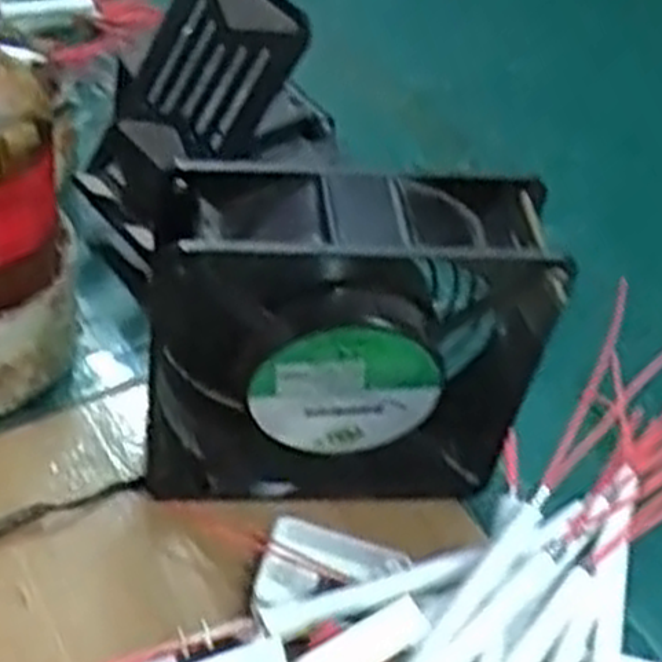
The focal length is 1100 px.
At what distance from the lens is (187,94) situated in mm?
425

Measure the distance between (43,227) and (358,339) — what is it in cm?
11.2

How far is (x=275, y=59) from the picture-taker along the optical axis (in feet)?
1.30

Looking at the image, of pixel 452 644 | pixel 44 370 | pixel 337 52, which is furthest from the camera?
pixel 337 52

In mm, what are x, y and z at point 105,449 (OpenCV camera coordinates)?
(-81, 42, 392)

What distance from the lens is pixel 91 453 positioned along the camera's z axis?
1.277 ft

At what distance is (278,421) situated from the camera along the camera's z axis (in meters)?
0.35

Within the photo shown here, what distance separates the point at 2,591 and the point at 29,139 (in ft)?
0.47

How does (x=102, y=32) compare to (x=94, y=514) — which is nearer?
(x=94, y=514)

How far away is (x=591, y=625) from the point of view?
13.66 inches

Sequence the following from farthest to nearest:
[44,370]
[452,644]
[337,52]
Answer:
[337,52] > [44,370] > [452,644]

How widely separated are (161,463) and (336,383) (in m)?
0.07

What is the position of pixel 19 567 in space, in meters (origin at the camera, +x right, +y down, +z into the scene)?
(-0.101, 0.077, 0.357)

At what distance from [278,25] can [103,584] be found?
0.21 m

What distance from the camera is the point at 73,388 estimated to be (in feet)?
1.36

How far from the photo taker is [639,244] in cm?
49.7

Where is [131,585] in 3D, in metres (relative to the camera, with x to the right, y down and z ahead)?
(-0.066, 0.084, 0.363)

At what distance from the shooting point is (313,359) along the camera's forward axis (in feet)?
1.09

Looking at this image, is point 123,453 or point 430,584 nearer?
point 430,584

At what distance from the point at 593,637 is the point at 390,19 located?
1.178 ft

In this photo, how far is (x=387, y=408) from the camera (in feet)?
1.16

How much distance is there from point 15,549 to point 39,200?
11.5 cm

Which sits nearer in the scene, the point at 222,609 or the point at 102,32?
the point at 222,609
